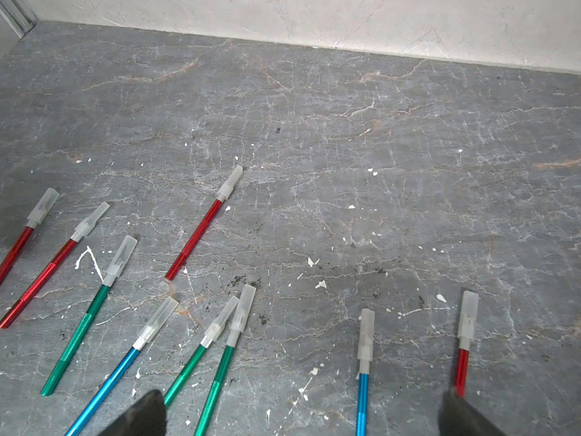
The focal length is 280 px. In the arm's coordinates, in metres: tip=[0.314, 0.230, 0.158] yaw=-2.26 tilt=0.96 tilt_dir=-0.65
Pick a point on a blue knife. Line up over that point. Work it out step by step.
Blue knife: pixel (360, 426)
Spot straight below the gripper: (315, 404)
Gap right in the image: about 0.035 m
Gap up in the image: about -0.013 m
Image right, in the arm's axes = (cos(yaw), sin(yaw)) = (cos(-2.26), sin(-2.26)) = (-0.636, -0.772)
Image up, in the arm's axes = (-sin(yaw), cos(yaw)) = (0.772, -0.636)
Move = gap right * image right + gap up * image up = 0.035 * (-0.636, -0.772) + (-0.013) * (0.772, -0.636) = (-0.032, -0.019) m
New position = tip + move = (0.314, 0.230) + (-0.032, -0.019) = (0.282, 0.211) m
Distance to move = sqrt((-0.032)^2 + (-0.019)^2) = 0.037 m
Lined up already (within 0.02 m)? 0.037 >= 0.02, so no
